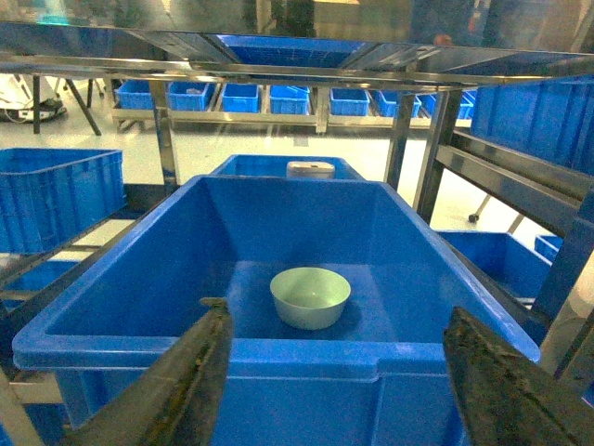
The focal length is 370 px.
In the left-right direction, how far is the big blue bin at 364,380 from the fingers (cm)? Right 2.7 centimeters
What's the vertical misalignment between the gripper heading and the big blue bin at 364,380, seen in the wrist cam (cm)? Down 12.9 centimeters
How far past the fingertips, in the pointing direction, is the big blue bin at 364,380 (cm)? Roughly 8.0 centimeters
